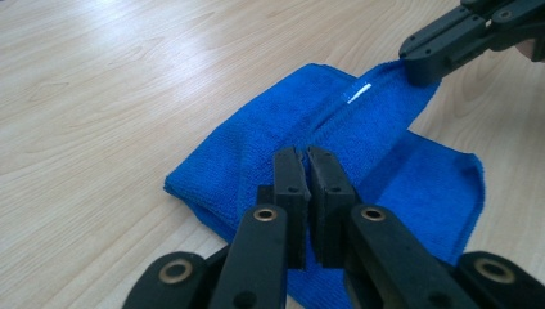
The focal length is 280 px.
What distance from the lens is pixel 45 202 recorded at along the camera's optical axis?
0.566 ft

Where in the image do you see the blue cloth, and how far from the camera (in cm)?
(360,138), 14.4 cm

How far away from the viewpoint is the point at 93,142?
0.202 meters

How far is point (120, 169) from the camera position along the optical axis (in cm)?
18.9

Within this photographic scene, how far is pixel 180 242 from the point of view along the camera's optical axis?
162mm

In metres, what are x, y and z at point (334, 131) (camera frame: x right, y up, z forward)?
(0.032, 0.012, 0.143)

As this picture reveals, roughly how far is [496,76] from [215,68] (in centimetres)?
27.8

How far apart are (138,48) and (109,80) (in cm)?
5.1

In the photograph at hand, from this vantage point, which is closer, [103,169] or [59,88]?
[103,169]

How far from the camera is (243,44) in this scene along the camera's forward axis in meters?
0.286

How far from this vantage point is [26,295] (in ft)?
0.466

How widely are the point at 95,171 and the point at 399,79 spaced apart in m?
0.206

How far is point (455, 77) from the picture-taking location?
0.272m

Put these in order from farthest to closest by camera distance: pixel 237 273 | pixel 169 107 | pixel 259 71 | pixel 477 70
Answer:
1. pixel 477 70
2. pixel 259 71
3. pixel 169 107
4. pixel 237 273

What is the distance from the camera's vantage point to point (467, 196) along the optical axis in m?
0.180

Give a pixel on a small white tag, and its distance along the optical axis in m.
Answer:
(359,94), 0.163 m

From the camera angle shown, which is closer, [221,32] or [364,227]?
[364,227]

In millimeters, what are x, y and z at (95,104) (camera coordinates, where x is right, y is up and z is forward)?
(-144, 40, 225)

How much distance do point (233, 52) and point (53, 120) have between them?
0.163 metres
